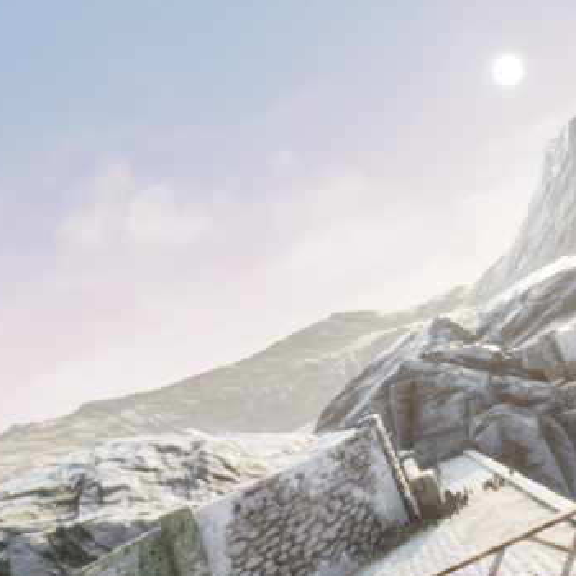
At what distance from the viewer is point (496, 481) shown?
15717 mm

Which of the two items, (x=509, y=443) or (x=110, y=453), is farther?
(x=110, y=453)

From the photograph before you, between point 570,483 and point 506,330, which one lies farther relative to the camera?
point 506,330

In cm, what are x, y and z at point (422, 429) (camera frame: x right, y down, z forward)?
(652, 659, 2492)

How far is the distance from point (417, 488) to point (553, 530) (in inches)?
208

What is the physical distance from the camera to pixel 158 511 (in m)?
16.1

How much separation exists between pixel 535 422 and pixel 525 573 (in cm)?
1333

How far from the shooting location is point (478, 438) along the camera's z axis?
21518 millimetres

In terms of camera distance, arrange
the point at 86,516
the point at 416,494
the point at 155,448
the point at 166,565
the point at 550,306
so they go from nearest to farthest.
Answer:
the point at 166,565, the point at 416,494, the point at 86,516, the point at 155,448, the point at 550,306

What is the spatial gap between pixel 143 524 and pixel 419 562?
712 cm

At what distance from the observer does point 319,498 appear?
48.0 feet

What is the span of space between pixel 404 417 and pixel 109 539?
48.1 feet

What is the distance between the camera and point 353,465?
15350 millimetres

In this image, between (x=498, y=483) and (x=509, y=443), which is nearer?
(x=498, y=483)

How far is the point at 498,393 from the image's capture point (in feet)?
76.5

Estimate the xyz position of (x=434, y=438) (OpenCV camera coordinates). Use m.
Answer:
(6.87, 6.87, 24.20)

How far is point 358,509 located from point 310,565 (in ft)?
6.15

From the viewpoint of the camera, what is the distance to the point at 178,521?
13.0m

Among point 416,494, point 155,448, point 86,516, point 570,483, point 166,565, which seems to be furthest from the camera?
point 155,448

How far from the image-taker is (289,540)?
13.9 metres

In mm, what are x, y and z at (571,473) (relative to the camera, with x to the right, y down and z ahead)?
(11094, 7185, 19744)

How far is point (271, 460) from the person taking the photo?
81.7 feet

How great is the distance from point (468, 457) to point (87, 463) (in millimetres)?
15637
